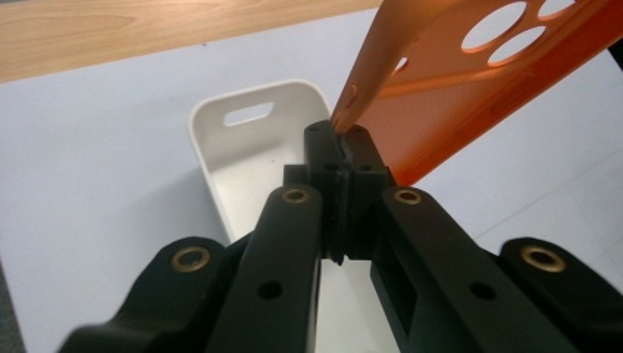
Tell me how far into the scene pixel (147, 131) sits, measured from the camera. Answer in centimeters. Return JSON. Answer: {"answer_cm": 28}
Say the depth of pixel (434, 249). Answer in centimeters. Return JSON. Answer: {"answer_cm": 6}
depth check: pixel (134, 149) beyond pixel (260, 97)? Return JSON. Answer: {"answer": true}
What's the length of the vector from pixel (147, 131) to pixel (260, 97)? Answer in centimeters. Return JSON. Answer: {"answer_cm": 12}
Estimate how far from the lens pixel (25, 247) is. Answer in centimeters. Return JSON. Answer: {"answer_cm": 23}
distance from pixel (185, 271) to pixel (434, 249)? Answer in centimeters. Return JSON. Answer: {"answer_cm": 5}
Say how far pixel (87, 246) is from pixel (25, 247). Answer in centimeters. Return JSON. Answer: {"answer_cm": 4}
